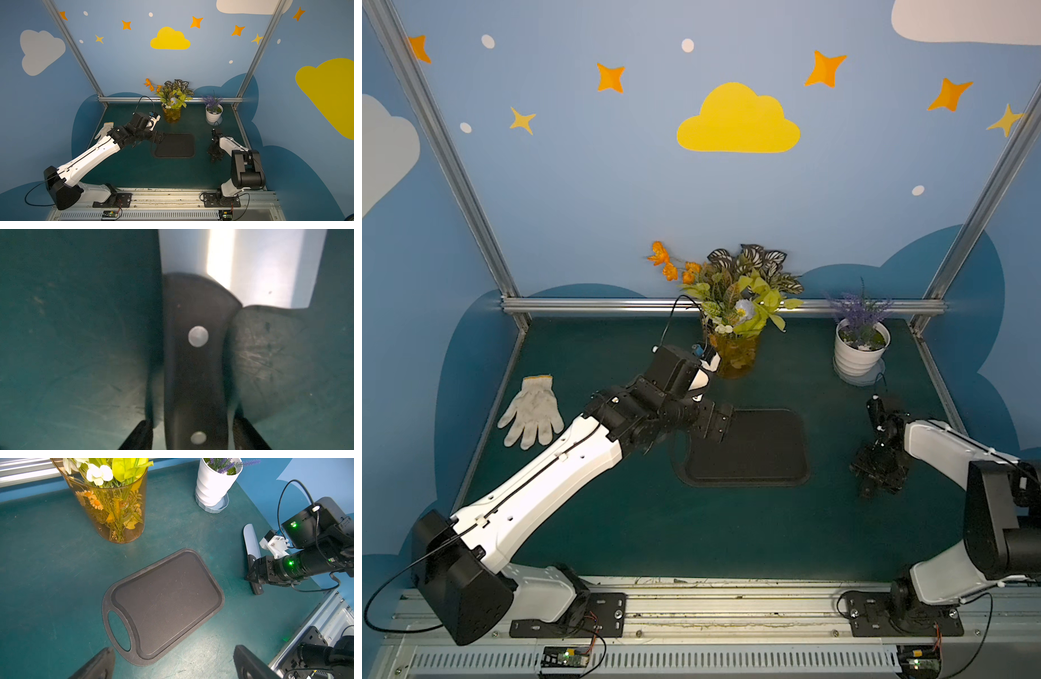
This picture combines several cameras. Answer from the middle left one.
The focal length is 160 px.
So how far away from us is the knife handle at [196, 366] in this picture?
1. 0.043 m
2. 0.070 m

2. 0.070 m

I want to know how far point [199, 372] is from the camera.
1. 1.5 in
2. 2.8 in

2. 2.8 in

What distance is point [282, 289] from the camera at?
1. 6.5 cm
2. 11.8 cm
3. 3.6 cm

1. 6.5 cm

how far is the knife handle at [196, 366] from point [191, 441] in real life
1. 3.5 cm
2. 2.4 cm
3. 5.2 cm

1. 3.5 cm

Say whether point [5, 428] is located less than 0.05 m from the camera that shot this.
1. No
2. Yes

1. No

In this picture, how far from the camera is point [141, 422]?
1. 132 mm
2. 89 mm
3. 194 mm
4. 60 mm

2. 89 mm

